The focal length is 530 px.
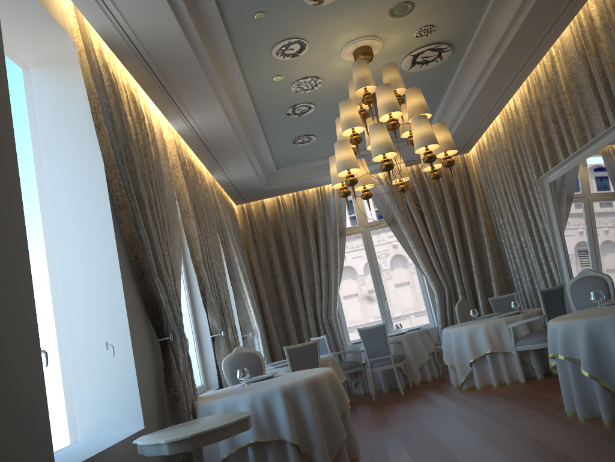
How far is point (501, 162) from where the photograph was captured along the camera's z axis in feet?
32.0

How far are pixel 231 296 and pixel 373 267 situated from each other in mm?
3195

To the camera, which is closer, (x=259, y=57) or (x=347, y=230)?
(x=259, y=57)

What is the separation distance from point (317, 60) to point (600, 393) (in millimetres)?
4545

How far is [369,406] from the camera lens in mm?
7633

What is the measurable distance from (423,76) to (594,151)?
249cm

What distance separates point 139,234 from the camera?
471 centimetres

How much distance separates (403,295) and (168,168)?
12.4m

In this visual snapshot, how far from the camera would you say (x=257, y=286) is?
10709 mm

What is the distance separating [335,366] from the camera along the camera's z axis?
7630 millimetres

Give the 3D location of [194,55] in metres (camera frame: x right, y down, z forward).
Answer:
(-1.11, -1.72, 5.23)

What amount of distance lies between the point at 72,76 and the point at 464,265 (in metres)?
8.08

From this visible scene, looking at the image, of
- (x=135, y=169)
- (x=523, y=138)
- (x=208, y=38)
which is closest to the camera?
(x=135, y=169)

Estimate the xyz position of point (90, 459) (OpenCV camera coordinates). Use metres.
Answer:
(-1.34, 1.41, 3.28)

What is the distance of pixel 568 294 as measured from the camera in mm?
6055

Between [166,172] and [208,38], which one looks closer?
[208,38]

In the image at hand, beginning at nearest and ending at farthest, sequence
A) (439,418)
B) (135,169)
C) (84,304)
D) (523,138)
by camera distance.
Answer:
(84,304)
(135,169)
(439,418)
(523,138)

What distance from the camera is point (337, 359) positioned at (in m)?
9.50

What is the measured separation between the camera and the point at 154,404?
4.54m

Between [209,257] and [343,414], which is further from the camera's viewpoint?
[209,257]

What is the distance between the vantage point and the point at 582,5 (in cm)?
595

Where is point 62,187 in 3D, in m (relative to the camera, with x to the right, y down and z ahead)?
(-2.12, -0.37, 4.61)

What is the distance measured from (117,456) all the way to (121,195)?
210 centimetres
